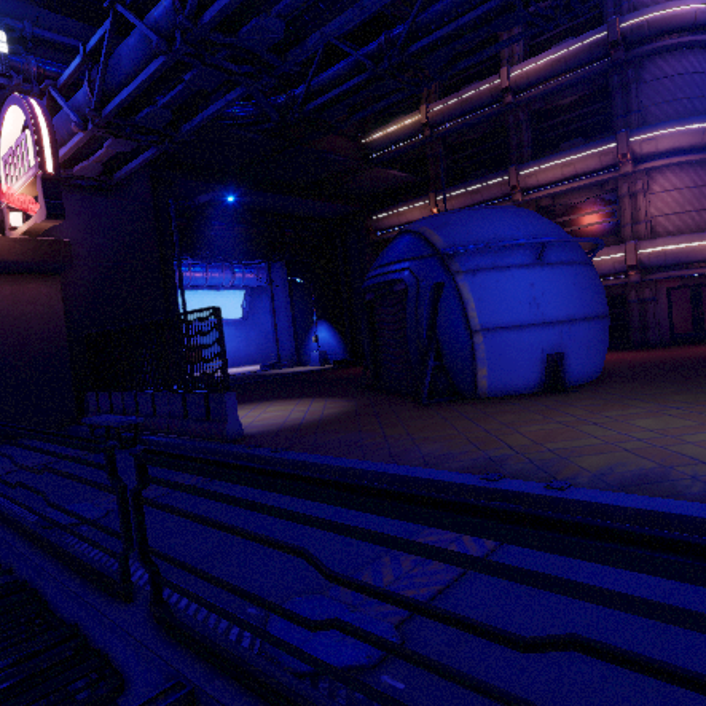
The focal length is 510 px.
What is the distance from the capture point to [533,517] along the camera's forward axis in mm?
1591

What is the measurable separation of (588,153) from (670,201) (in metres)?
4.00

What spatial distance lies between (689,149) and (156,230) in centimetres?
2249

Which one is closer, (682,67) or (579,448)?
(579,448)

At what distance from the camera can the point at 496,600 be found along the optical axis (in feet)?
12.1

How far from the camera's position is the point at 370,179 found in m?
27.4

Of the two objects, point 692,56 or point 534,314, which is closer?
point 534,314

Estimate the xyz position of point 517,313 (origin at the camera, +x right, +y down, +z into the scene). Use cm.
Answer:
(402, -96, 1222)

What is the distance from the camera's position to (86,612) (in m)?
4.19

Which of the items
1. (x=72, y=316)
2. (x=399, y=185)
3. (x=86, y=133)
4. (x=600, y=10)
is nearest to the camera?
(x=86, y=133)

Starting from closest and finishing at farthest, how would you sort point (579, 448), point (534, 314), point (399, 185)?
point (579, 448), point (534, 314), point (399, 185)

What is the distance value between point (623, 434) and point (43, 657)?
7.50 meters

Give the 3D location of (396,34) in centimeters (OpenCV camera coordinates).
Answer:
(145, -1040, 1659)

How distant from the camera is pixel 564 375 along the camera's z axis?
41.9ft

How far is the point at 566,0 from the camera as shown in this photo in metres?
23.3

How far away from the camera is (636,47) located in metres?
20.8

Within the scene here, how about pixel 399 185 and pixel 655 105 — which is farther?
pixel 399 185

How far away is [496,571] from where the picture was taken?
1.71 m

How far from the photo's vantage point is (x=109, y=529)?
13.7 feet

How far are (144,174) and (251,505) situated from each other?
21.9 m

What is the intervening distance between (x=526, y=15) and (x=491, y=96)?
35.6 feet

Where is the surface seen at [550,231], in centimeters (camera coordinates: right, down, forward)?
(533, -324, 1344)

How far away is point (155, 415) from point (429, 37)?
1383cm
